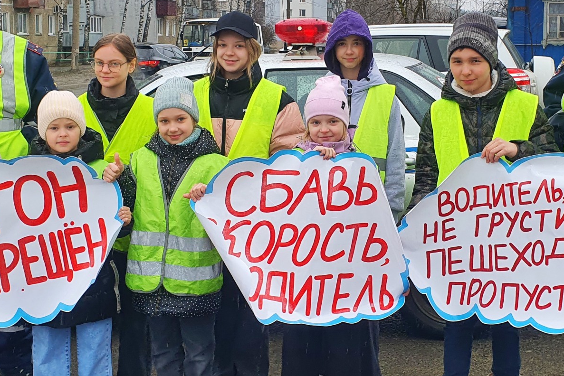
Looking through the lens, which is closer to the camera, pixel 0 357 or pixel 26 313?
pixel 26 313

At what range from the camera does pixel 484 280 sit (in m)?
3.58

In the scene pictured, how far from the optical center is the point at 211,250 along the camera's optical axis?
148 inches

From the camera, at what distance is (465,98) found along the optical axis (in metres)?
3.63

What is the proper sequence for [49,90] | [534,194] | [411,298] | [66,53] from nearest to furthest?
1. [534,194]
2. [49,90]
3. [411,298]
4. [66,53]

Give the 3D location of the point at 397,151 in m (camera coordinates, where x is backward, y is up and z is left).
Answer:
(-3.99, 0.18, -0.55)

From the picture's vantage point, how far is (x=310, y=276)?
3671mm

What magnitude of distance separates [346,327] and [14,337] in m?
1.86

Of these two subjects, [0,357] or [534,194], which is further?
[0,357]

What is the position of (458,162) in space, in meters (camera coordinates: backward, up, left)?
(-3.65, 0.11, -0.77)

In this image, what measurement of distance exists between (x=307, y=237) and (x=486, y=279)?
80 cm

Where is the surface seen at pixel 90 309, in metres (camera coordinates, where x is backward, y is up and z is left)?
(-3.72, -0.54, 0.84)

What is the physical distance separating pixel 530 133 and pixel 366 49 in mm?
922

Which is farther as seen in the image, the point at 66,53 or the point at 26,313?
the point at 66,53

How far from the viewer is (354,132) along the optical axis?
4.01 metres

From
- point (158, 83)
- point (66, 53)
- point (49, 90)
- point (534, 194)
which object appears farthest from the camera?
point (66, 53)

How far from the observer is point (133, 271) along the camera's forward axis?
3.77 m

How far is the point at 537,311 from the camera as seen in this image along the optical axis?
11.5 feet

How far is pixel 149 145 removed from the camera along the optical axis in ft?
12.5

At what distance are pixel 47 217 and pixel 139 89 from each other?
7.36 feet

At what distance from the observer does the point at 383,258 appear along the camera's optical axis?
365 cm

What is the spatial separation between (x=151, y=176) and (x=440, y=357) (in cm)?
212

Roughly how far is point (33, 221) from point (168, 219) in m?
0.60
